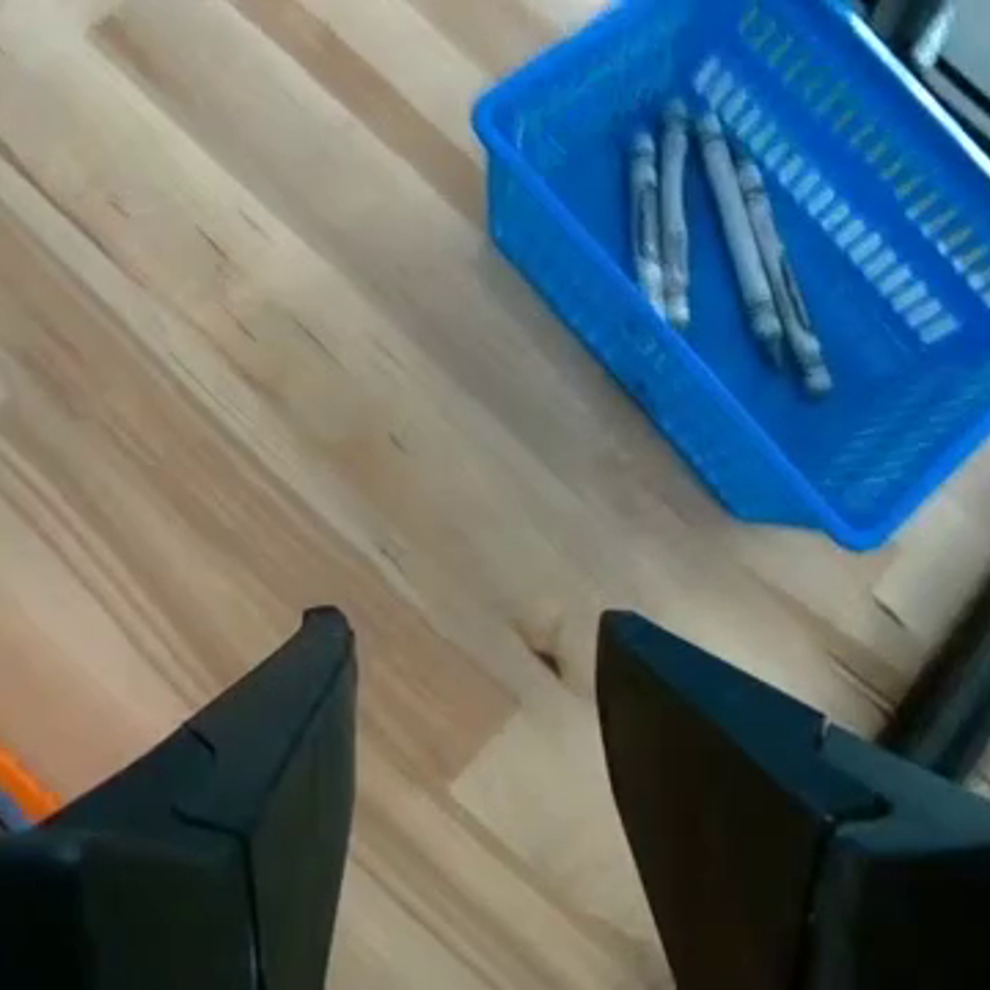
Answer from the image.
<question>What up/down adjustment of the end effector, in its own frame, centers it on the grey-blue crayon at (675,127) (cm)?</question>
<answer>6.6 up</answer>
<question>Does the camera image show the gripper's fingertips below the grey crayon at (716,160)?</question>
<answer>yes</answer>
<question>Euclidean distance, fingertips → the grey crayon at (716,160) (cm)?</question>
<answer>23.9</answer>
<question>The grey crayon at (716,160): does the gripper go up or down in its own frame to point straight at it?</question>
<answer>up</answer>
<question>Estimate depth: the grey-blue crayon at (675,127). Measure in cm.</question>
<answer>29.2</answer>
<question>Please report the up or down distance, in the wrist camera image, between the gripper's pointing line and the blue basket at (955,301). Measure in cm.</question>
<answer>1.5 up</answer>
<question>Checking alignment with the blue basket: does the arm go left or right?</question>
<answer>right</answer>
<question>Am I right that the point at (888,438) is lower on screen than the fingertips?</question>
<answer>no</answer>
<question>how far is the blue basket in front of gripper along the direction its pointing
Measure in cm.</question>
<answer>18.4</answer>
